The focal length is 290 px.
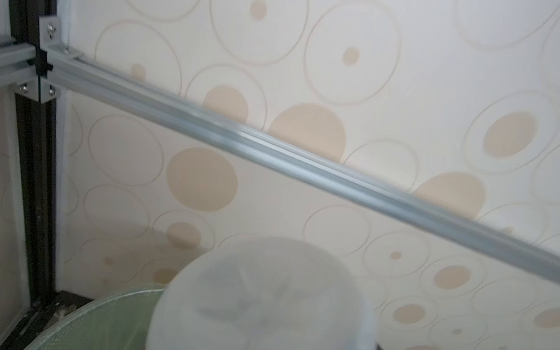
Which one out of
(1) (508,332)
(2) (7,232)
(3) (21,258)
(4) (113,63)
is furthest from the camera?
(1) (508,332)

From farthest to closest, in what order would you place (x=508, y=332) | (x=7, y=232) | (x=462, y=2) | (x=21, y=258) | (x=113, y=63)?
(x=508, y=332)
(x=21, y=258)
(x=7, y=232)
(x=113, y=63)
(x=462, y=2)

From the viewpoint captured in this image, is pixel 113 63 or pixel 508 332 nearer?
pixel 113 63

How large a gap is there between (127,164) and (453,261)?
536 mm

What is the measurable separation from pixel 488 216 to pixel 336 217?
217 millimetres

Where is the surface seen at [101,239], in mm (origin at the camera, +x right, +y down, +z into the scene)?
(-308, 104, 472)

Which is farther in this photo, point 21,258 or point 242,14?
point 21,258

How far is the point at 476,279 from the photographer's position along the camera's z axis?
1.692 ft

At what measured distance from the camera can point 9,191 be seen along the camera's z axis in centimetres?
36.6

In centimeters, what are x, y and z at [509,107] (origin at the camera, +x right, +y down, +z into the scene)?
(26.9, -7.4, 36.1)

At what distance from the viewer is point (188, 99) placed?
35.5 centimetres

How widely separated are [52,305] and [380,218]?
1.962 ft

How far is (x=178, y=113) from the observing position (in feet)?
1.090

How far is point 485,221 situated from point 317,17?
1.209 feet

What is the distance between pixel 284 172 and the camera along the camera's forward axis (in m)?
0.377

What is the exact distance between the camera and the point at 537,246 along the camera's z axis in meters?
0.460

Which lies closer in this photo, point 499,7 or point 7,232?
point 499,7

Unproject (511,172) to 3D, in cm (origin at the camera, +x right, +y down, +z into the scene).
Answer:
(30.5, -0.3, 40.4)

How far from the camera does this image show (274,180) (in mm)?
416

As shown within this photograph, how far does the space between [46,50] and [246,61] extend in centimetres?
21.6

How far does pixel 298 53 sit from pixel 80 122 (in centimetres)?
29.8

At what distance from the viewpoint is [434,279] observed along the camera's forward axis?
519 mm

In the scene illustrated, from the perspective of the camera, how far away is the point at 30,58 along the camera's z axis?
0.970ft
